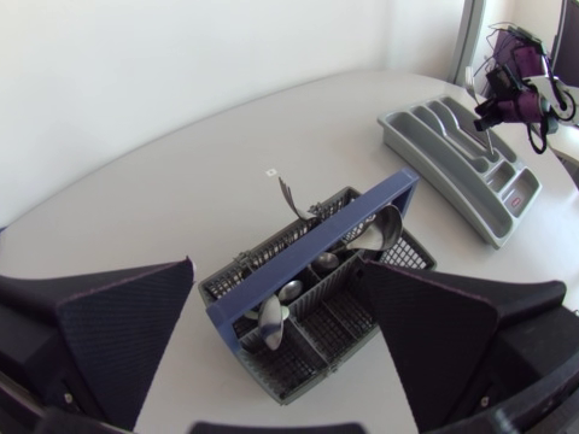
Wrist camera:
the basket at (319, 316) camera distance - 33.0 centimeters.
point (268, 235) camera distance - 44.0 centimeters.
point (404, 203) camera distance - 25.7 centimeters.
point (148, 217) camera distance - 46.8 centimeters.
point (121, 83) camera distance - 46.6 centimeters.
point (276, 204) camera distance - 47.7 centimeters.
